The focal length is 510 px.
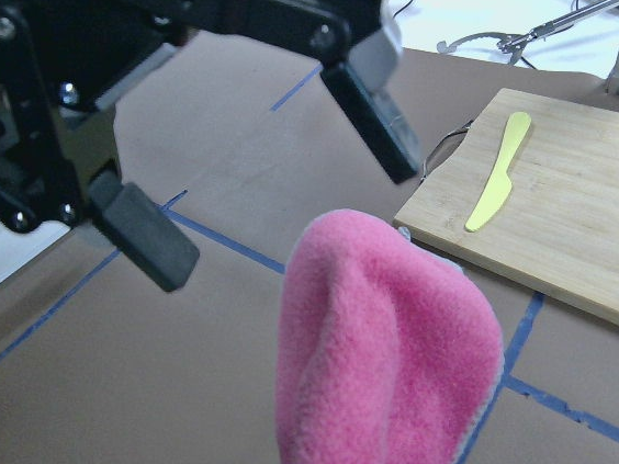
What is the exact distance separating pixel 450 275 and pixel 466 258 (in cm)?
29.2

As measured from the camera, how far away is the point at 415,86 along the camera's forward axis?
0.66 meters

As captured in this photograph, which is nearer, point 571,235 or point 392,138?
point 392,138

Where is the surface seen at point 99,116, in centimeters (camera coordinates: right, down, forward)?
(-7.4, -4.1, 17.9)

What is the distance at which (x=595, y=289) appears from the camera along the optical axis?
1.319ft

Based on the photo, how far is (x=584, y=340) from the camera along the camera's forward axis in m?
0.39

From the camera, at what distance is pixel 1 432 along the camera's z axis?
1.435ft

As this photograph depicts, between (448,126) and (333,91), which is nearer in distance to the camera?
(333,91)

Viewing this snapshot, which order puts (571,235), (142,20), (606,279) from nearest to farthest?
(142,20) → (606,279) → (571,235)

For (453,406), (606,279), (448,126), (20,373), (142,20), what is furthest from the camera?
(448,126)

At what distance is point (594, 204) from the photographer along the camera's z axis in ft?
1.50

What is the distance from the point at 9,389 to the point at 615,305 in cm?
52.4

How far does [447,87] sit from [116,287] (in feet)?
1.51

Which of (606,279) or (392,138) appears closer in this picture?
(392,138)

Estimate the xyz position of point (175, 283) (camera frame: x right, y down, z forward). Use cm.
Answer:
(-5.6, 2.2, 21.2)

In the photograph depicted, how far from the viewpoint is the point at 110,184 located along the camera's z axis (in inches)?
7.73

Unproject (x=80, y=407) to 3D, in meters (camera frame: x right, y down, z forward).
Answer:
(-0.198, 0.152, 0.439)

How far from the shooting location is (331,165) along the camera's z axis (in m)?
0.58

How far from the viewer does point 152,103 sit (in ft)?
2.49

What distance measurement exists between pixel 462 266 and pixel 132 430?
0.32 metres

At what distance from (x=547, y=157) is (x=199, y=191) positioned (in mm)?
380

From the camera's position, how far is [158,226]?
0.697ft

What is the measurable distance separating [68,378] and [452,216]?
0.38 meters
